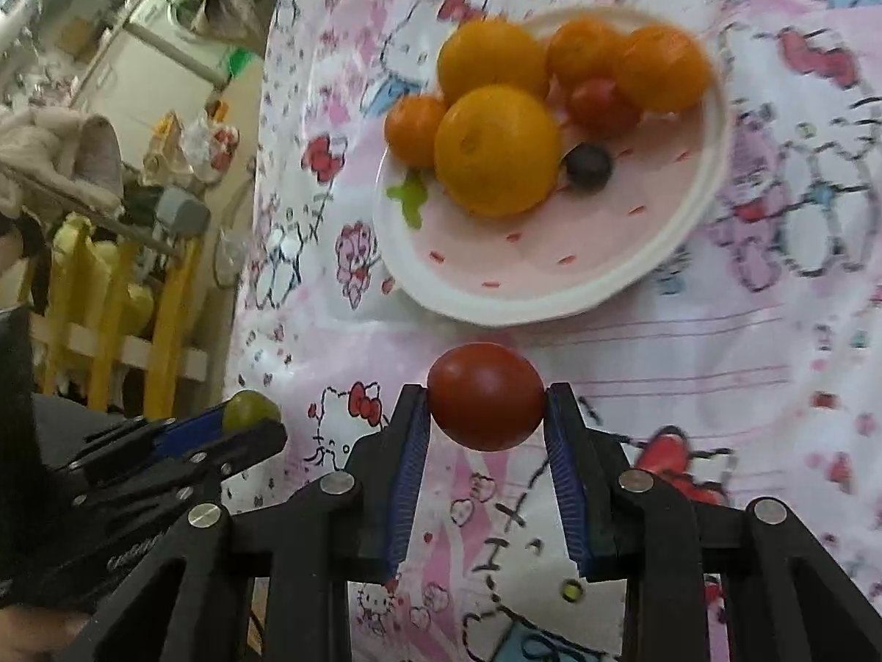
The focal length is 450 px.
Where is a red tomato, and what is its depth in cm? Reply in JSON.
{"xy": [487, 397], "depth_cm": 11.2}
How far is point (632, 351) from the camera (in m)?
0.17
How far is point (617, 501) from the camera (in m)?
0.07
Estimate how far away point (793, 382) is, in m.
0.14
